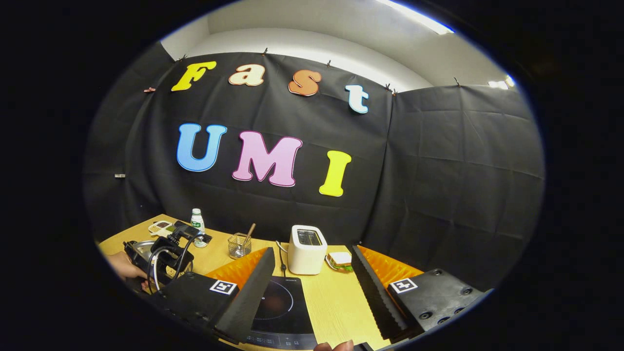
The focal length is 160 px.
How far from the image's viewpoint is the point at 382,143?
104.8 centimetres

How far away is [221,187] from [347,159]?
0.80 metres

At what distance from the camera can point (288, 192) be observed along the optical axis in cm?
89.7

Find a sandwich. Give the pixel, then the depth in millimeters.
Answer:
[340,260], 561 millimeters

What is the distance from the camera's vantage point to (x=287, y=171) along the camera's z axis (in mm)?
887

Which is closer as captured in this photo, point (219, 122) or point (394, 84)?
point (219, 122)

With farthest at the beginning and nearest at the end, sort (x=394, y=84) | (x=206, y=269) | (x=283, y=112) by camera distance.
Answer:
(x=394, y=84), (x=283, y=112), (x=206, y=269)

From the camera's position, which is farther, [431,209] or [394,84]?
[394,84]

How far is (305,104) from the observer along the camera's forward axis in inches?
35.30

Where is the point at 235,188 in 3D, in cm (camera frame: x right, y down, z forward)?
(-44.3, 5.8, 81.4)

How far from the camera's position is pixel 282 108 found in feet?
2.84

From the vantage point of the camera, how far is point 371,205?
1.06 meters

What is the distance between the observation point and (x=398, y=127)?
100.0 centimetres

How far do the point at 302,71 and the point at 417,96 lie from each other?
91.6 centimetres

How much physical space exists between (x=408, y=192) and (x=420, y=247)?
407 millimetres

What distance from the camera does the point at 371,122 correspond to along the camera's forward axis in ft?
3.34

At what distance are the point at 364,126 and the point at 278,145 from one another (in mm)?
618

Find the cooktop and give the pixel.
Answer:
(281, 307)

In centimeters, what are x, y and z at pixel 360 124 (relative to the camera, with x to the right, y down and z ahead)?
(33.2, -44.0, 99.5)
